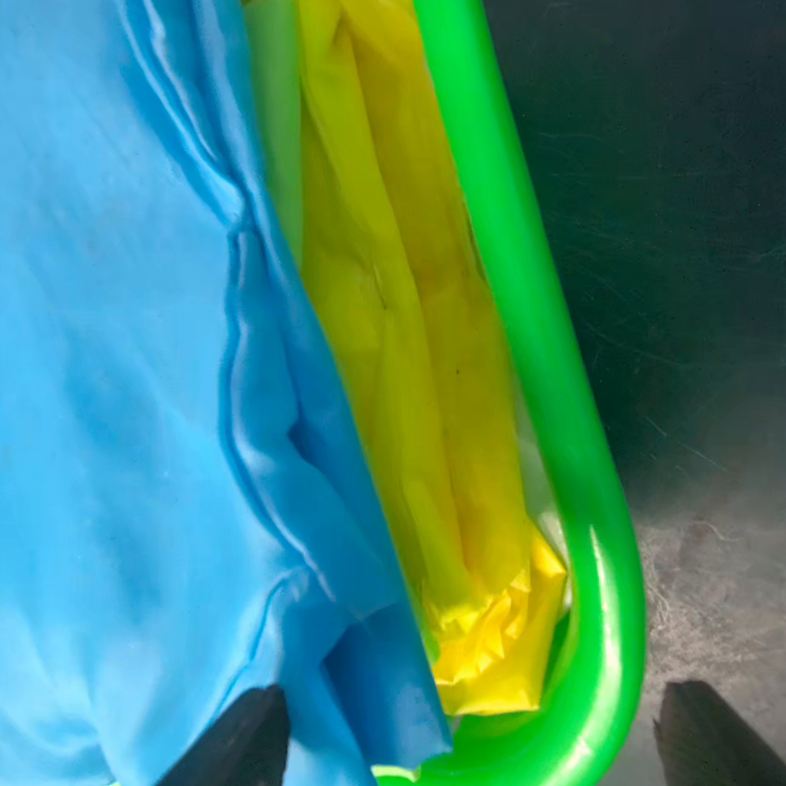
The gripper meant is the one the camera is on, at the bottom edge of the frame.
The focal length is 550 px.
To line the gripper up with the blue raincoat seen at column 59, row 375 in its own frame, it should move 9.4 centimetres left and 4.0 centimetres up.
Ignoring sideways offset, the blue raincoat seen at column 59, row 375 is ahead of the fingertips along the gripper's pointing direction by 5.6 centimetres.
